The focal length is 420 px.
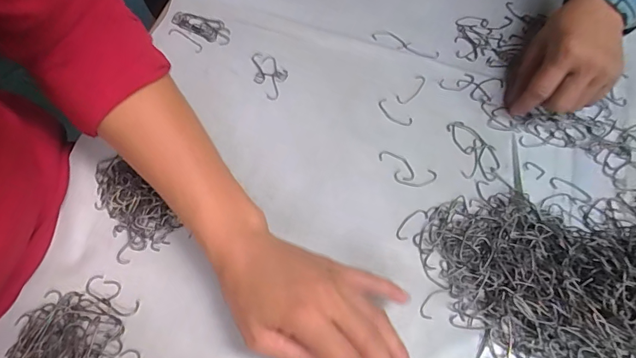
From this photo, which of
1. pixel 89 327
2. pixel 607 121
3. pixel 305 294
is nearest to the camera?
pixel 305 294

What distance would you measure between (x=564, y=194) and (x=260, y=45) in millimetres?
337

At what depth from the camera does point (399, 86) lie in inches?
17.11

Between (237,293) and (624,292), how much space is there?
28.6 centimetres

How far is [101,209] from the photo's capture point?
1.185 feet

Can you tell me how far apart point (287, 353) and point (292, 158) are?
0.596 feet

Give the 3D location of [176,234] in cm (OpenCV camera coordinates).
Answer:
(-11.9, 4.6, 35.3)

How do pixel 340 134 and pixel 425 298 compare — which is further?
pixel 340 134

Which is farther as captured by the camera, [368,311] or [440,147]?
[440,147]

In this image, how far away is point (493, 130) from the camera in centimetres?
41.9

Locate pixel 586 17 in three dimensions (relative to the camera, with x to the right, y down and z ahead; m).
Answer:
(0.237, -0.142, 0.372)

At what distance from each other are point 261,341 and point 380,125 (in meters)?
0.237

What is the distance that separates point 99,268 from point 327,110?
9.78 inches

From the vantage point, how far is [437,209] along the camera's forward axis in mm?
374

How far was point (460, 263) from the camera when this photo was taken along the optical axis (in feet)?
1.141

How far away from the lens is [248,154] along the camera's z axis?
1.279 ft

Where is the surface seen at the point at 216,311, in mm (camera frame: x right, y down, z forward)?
(-79, 102, 325)

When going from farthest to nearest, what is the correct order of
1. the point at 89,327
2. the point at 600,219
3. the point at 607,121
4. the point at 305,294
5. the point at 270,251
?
the point at 607,121
the point at 600,219
the point at 89,327
the point at 270,251
the point at 305,294

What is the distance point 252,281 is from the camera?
0.268 meters

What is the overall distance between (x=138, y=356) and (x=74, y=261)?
9.7 centimetres

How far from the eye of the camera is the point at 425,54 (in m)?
0.463

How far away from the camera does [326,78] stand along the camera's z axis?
0.442m
